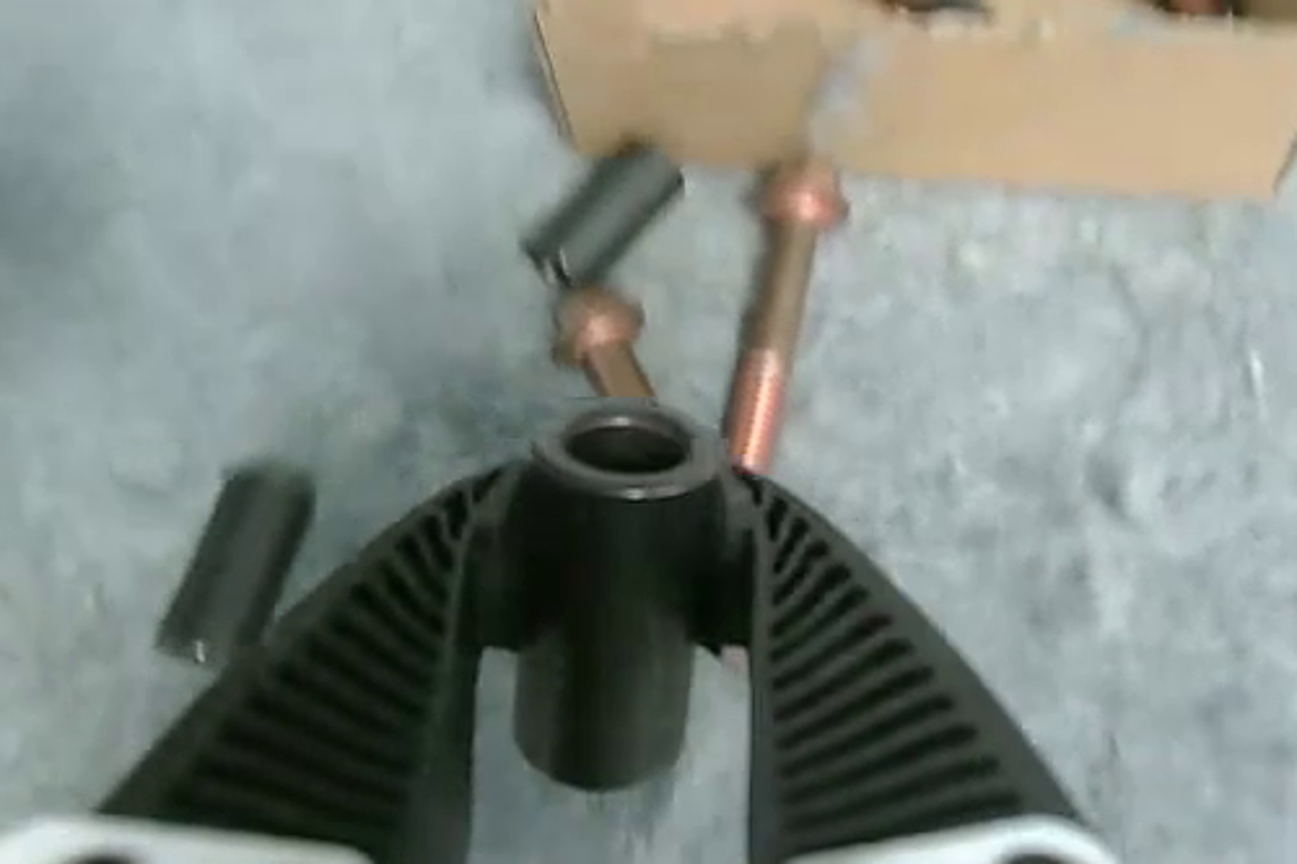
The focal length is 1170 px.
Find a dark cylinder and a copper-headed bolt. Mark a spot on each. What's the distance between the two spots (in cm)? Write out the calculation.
Dark cylinder: at (616, 507), depth: about 10.8 cm
Copper-headed bolt: at (800, 206), depth: about 24.3 cm
Gap across the image: about 4.7 cm
Depth gap = 24.3 - 10.8 = 13.5 cm
Straight-line distance = sqrt(gap across the image^2 + depth gap^2) = sqrt(4.7^2 + 13.5^2) = 14.3 cm
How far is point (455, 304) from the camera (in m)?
0.256
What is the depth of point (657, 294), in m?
0.251
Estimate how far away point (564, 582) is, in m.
0.112
